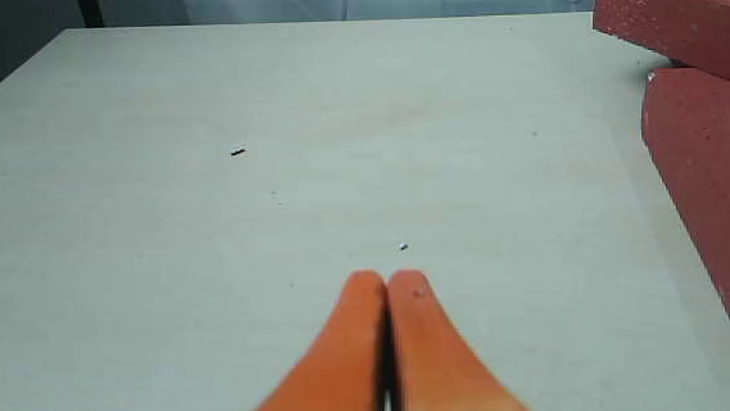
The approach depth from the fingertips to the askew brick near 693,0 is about 13.3 inches.
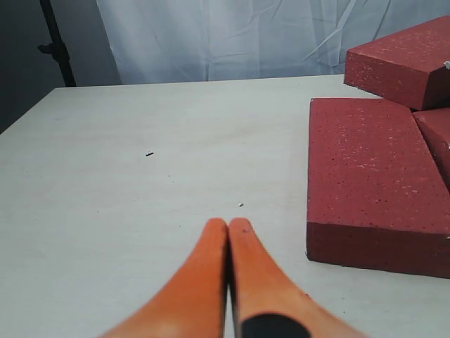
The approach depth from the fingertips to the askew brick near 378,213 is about 6.1 inches.
